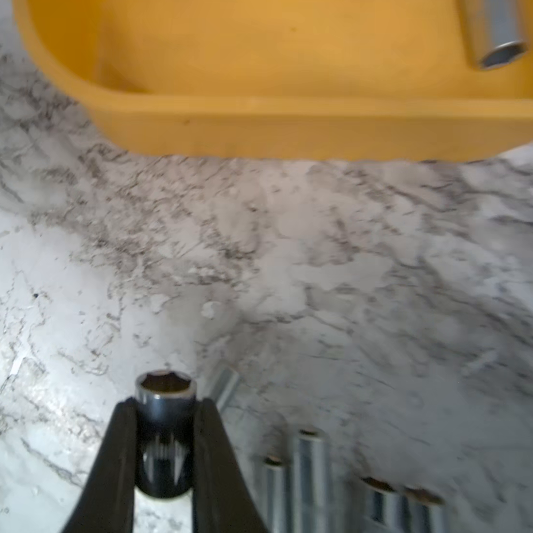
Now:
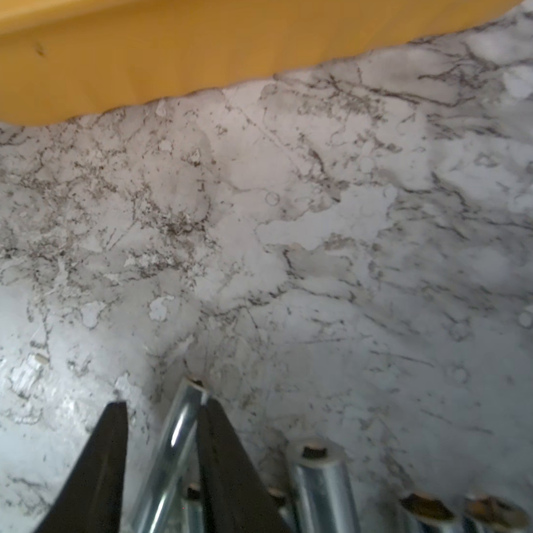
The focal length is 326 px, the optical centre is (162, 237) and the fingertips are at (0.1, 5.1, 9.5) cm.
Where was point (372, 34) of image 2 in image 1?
[396, 152]
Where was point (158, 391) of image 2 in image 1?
[199, 369]
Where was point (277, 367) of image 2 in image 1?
[288, 369]
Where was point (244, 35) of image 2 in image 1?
[312, 140]
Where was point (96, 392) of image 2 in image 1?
[151, 361]
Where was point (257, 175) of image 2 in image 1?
[296, 229]
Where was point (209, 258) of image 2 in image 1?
[252, 280]
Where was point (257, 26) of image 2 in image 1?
[322, 138]
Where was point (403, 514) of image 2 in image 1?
[362, 486]
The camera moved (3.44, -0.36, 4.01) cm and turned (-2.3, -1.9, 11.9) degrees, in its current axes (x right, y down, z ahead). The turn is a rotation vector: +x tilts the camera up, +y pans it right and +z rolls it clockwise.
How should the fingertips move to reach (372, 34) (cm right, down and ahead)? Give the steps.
Match in image 1: (396, 152)
Lens distortion: small, but non-square pixels can throw off triangulation
Depth by eye ≈ 10.3 cm
Right of the camera ≈ 6.7 cm
Down from the camera ≈ -6.0 cm
From the fingertips = (right, down, depth) − fingertips = (6.7, -6.0, 10.3) − (0.1, 5.1, 9.5) = (6.6, -11.1, 0.8) cm
Would closing now pinch that exact spot? no
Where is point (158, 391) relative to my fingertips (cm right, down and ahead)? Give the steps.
Match in image 1: (199, 369)
Lens distortion: small
Corrected for the turn = (199, 369) rotated by (2.3, 1.9, -11.9) degrees = (234, 343)
Parallax in x = 234 − 158 = 76 px
Pixels from centre = 234 − 162 = 72 px
Depth = (focal length × move right − pixels from centre × move ahead) ÷ parallax = (326 × 3.44 − 72 × 4.01) ÷ 76 = (1121.44 − 288.72) ÷ 76 = 832.72 ÷ 76 = 11.0 cm
Right of the camera ≈ -0.1 cm
Down from the camera ≈ 4.8 cm
From the fingertips = (right, down, depth) − fingertips = (-0.1, 4.8, 11.0) − (0.1, 5.1, 9.5) = (-0.2, -0.3, 1.5) cm
Would closing now pinch that exact spot? maybe
